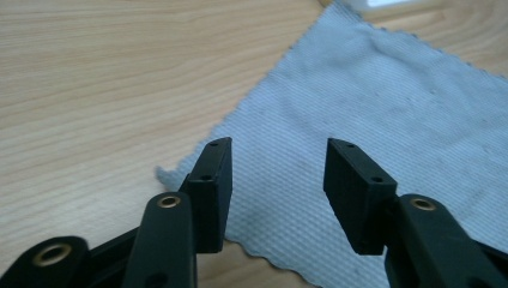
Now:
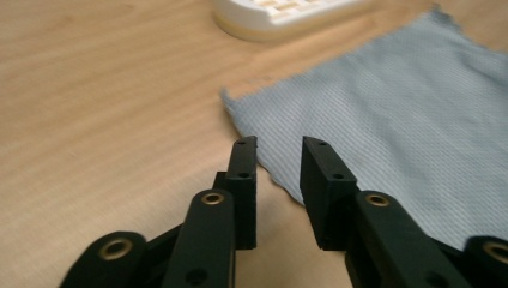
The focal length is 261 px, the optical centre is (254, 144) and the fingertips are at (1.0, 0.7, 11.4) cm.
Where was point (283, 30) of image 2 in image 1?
[374, 11]
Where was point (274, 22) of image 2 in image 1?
[369, 3]
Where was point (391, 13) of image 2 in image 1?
[458, 11]
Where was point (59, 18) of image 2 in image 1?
out of view
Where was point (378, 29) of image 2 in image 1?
[446, 21]
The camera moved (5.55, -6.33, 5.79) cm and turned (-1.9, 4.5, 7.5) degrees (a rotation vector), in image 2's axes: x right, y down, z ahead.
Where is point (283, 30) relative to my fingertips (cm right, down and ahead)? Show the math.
In image 1: (374, 11)
Lens distortion: small
Without the rotation = (374, 11) rotated by (1.9, -4.5, -7.5) degrees = (334, -9)
Parallax in x = 334 - 283 = 51 px
Pixels from centre = 334 - 254 = 80 px
Depth = (focal length * move right - pixels from centre * move ahead) / parallax = (261 * 5.55 - 80 * 5.79) / 51 = (1448.55 - 463.2) / 51 = 985.35 / 51 = 19.3 cm
Right of the camera = (x - centre x) * depth / focal length = (283 - 254) * 19.3 / 261 = 2.1 cm
Down from the camera = (y - centre y) * depth / focal length = (30 - 144) * 19.3 / 261 = -8.4 cm
Offset = (right, down, depth) - fingertips = (2.1, -8.4, 19.3) - (1.0, 0.7, 11.4) = (1.1, -9.1, 7.9) cm
Is that point where the fingertips would close? no
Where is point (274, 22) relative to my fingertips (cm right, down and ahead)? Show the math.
In image 1: (369, 3)
Lens distortion: small
Without the rotation = (369, 3) rotated by (1.9, -4.5, -7.5) degrees = (328, -17)
Parallax in x = 328 - 274 = 54 px
Pixels from centre = 328 - 254 = 74 px
Depth = (focal length * move right - pixels from centre * move ahead) / parallax = (261 * 5.55 - 74 * 5.79) / 54 = (1448.55 - 428.46) / 54 = 1020.09 / 54 = 18.9 cm
Right of the camera = (x - centre x) * depth / focal length = (274 - 254) * 18.9 / 261 = 1.4 cm
Down from the camera = (y - centre y) * depth / focal length = (22 - 144) * 18.9 / 261 = -8.8 cm
Offset = (right, down, depth) - fingertips = (1.4, -8.8, 18.9) - (1.0, 0.7, 11.4) = (0.4, -9.5, 7.5) cm
Is that point where the fingertips would close? no
